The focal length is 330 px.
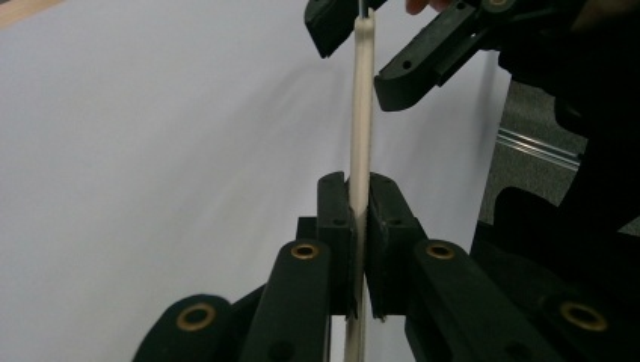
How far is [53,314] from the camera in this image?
0.594ft

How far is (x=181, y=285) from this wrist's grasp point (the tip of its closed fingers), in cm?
13.6

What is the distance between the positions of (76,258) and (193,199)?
0.253 ft

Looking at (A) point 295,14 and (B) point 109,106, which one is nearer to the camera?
(B) point 109,106

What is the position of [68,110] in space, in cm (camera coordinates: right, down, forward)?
(-21.2, -5.9, 27.5)

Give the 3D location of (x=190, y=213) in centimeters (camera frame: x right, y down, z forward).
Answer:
(-8.8, 2.3, 22.5)

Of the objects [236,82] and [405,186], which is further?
[236,82]

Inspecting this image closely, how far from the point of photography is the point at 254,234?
8.60 inches

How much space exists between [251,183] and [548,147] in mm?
1254

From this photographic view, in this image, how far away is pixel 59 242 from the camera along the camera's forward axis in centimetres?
20.6

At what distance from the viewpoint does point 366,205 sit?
0.092m

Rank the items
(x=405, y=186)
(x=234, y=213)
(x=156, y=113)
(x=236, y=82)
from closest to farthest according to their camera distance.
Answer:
(x=234, y=213), (x=405, y=186), (x=156, y=113), (x=236, y=82)

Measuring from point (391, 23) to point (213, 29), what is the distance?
209mm

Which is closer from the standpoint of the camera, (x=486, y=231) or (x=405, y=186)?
(x=405, y=186)

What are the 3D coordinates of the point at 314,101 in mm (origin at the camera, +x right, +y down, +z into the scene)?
(-4, -72, 302)

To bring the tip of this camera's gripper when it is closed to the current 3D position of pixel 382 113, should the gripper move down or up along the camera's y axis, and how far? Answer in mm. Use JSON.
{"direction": "up", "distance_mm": 67}

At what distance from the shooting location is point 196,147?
0.261m

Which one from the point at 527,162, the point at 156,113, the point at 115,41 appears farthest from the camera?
the point at 527,162

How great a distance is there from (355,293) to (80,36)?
40.3 cm

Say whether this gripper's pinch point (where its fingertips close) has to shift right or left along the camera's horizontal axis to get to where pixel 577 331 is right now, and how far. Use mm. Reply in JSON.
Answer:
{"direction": "right", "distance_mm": 31}

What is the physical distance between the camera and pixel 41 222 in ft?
0.699

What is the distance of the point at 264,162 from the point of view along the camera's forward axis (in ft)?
0.841

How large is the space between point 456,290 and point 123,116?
0.978 ft

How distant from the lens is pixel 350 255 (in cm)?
8.2

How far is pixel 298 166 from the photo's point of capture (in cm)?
25.6

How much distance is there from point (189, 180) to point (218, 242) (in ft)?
0.187

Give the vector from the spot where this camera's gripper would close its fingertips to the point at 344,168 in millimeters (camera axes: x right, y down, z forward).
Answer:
(10, -16, 146)
